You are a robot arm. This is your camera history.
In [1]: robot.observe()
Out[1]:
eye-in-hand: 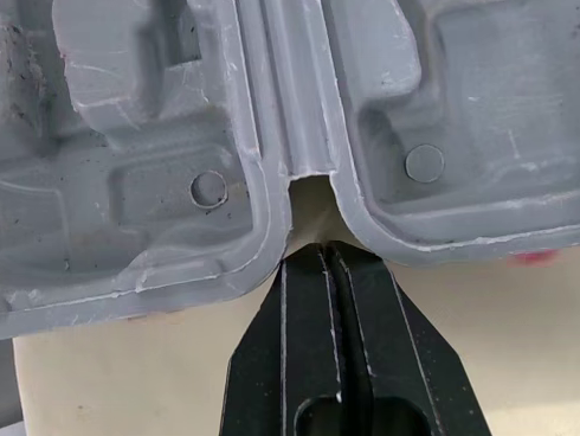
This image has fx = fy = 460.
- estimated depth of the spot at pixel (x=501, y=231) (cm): 8.3
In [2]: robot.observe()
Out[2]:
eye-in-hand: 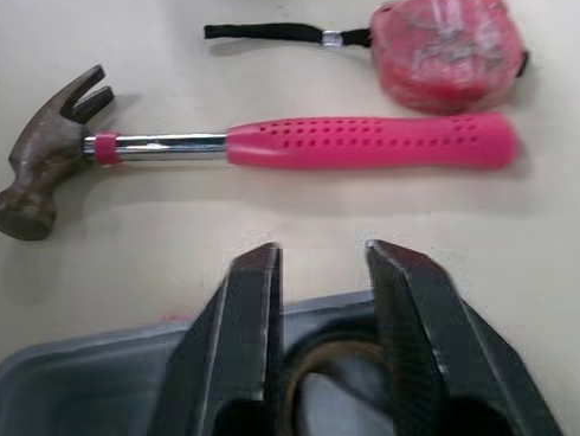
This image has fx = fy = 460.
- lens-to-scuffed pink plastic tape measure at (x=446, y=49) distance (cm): 17.4
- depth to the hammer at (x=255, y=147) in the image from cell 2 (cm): 15.5
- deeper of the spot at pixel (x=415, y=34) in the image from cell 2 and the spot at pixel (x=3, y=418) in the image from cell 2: spot at pixel (x=415, y=34) in the image from cell 2
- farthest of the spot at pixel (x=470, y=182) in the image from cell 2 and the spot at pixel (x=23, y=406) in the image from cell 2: spot at pixel (x=470, y=182) in the image from cell 2
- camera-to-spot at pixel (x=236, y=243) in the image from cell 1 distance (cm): 8.2
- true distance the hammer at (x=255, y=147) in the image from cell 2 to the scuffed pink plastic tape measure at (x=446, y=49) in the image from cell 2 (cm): 8.3
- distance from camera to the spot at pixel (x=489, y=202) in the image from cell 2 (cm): 15.1
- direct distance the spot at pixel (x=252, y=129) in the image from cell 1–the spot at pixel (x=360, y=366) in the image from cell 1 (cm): 4.4
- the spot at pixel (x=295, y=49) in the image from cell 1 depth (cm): 8.5
